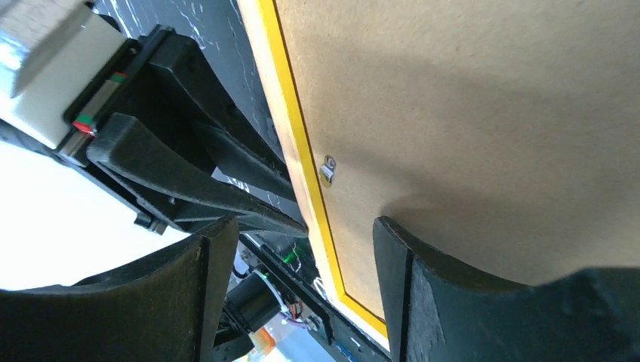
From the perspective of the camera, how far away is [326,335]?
1.230ft

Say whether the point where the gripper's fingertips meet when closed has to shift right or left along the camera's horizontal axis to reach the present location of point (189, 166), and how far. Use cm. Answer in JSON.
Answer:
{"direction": "left", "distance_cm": 5.5}

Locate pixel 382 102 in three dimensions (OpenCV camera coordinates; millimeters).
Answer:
(22, -29, 115)

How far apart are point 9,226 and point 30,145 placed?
422mm

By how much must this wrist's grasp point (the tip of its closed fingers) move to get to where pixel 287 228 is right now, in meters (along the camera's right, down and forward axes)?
(-0.012, 0.008, 0.044)

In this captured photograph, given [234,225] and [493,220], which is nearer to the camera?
[493,220]

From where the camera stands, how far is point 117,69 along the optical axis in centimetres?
14.7

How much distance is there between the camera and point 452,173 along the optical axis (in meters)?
0.108

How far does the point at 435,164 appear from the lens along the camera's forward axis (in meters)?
0.112

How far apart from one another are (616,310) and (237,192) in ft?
0.530

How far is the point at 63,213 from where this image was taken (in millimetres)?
509

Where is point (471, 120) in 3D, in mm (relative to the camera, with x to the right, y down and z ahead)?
(44, -19, 94)

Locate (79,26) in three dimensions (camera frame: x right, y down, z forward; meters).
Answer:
(-0.095, -0.062, 0.128)

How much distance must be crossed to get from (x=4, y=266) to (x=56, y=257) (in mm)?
60

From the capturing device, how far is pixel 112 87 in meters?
0.140

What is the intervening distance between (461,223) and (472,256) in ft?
0.047

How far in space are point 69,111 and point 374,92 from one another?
0.123 metres

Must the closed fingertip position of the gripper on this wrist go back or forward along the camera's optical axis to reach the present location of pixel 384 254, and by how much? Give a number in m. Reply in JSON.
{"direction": "back", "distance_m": 0.025}

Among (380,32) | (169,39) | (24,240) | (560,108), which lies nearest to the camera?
(560,108)

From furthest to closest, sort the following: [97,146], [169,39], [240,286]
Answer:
1. [240,286]
2. [169,39]
3. [97,146]

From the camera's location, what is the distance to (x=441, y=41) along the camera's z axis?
0.089 m

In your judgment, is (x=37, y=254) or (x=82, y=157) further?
(x=37, y=254)

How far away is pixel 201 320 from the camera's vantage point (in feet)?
0.336

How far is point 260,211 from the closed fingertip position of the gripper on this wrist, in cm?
4.2

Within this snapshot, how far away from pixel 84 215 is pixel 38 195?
70mm

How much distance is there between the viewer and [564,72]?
73 mm

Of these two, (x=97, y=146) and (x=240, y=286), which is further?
(x=240, y=286)
